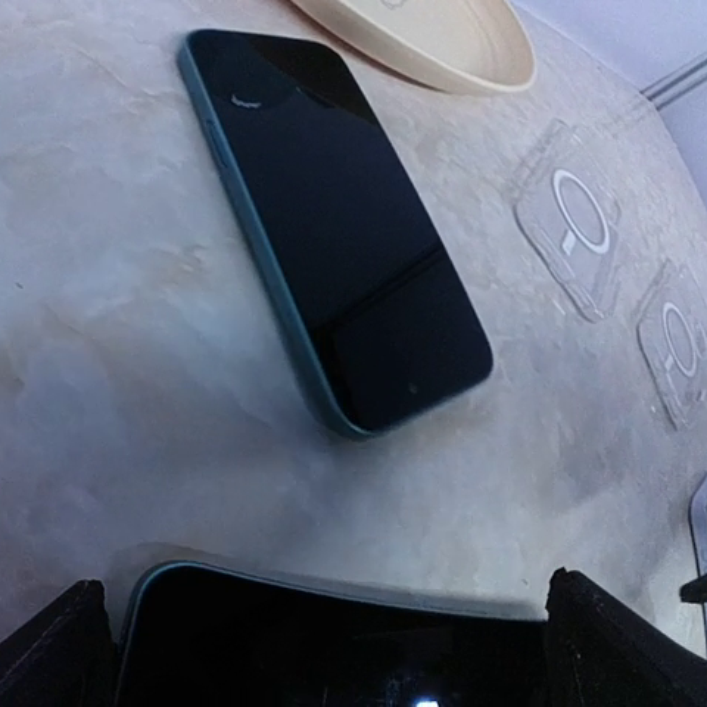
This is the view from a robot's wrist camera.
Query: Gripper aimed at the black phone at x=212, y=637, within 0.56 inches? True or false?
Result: False
